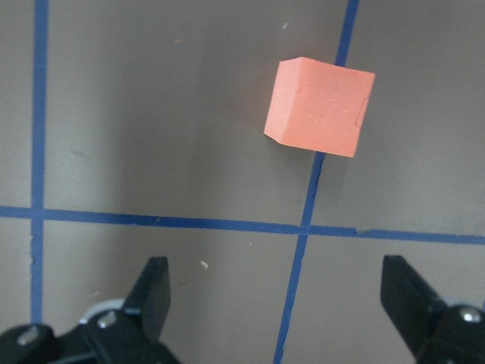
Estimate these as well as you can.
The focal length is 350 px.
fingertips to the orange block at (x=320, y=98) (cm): 15
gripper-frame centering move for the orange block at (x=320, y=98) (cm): 4 to the right, 8 up
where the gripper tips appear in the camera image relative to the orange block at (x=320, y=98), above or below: below
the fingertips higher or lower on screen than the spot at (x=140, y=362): higher
